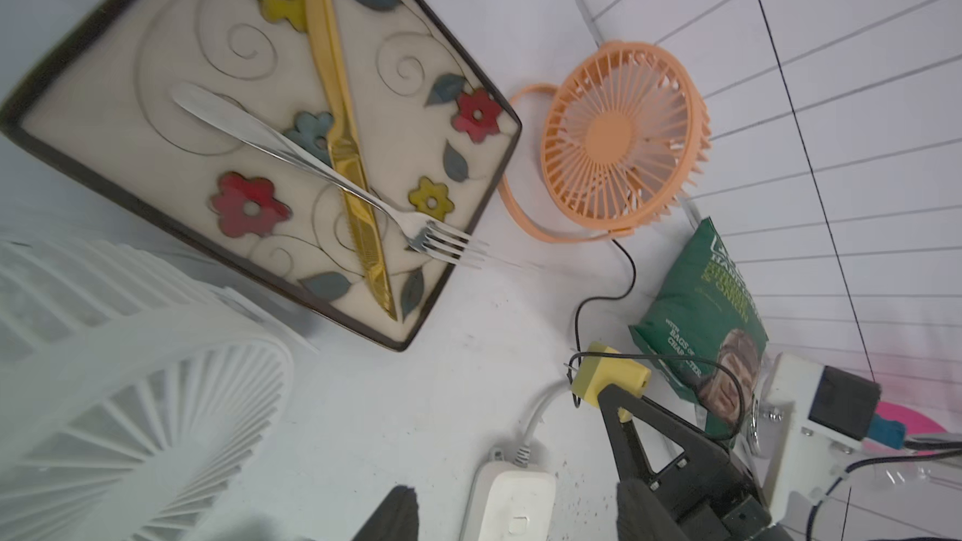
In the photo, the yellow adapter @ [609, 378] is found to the right of the gripper.
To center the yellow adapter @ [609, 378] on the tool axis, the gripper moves 7.5 cm right and 7.3 cm down.
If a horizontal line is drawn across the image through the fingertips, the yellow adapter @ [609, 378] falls above it.
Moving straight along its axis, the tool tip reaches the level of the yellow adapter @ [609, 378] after 13.1 cm.
